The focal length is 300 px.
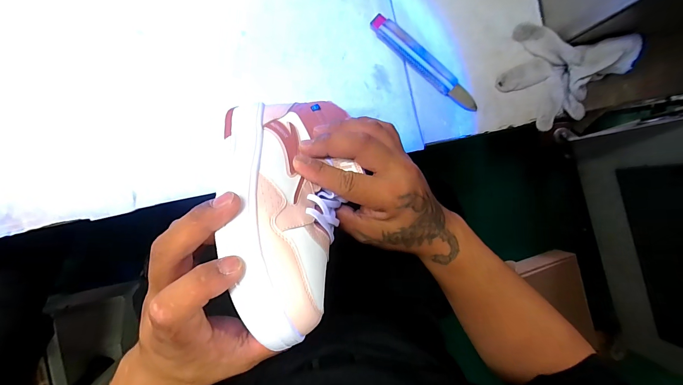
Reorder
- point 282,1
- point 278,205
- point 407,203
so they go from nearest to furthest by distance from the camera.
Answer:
point 278,205, point 407,203, point 282,1

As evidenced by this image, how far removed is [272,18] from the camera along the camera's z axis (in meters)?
0.37

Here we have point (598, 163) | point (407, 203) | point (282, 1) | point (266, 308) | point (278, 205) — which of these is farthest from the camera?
point (598, 163)

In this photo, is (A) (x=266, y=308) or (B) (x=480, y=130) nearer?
(A) (x=266, y=308)

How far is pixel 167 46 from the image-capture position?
0.34 m

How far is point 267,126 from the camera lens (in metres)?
0.28

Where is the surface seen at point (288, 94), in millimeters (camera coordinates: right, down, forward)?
(-64, -119, 370)

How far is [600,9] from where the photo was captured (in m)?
0.33

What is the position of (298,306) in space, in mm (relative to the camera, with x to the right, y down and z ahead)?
(-26, 70, 187)

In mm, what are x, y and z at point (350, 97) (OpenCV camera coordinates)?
(11, -117, 376)

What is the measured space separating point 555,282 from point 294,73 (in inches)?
52.12

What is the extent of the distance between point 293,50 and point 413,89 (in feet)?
0.51

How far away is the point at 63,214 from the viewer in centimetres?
34.3

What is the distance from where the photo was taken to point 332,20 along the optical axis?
37.1cm

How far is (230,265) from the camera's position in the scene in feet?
0.57

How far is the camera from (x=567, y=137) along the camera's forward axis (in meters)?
1.07

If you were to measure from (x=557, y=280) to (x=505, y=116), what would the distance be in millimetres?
1107

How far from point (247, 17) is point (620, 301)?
146.1cm

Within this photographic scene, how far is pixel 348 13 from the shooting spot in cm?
37.2

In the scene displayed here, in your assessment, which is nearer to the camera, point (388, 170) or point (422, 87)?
point (388, 170)

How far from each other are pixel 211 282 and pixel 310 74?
284 millimetres

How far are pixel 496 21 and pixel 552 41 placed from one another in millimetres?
73
